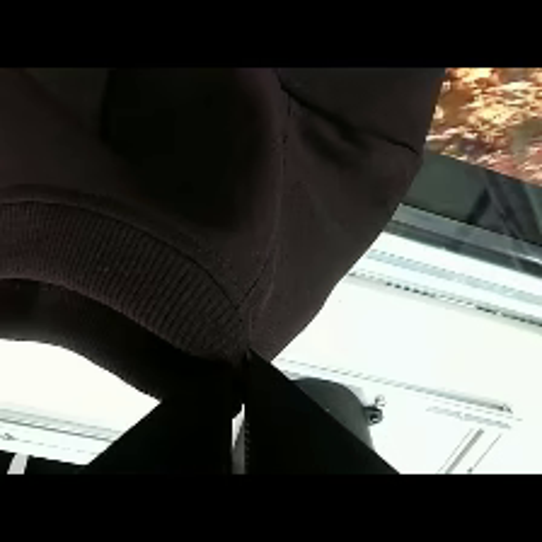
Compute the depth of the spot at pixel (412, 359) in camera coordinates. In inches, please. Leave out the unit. 17.9
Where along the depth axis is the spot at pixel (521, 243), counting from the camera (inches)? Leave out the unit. 15.6
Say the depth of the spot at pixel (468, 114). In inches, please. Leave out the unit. 13.2
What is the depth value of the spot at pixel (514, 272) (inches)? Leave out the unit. 16.1
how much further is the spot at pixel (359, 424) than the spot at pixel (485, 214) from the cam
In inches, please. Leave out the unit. 3.7
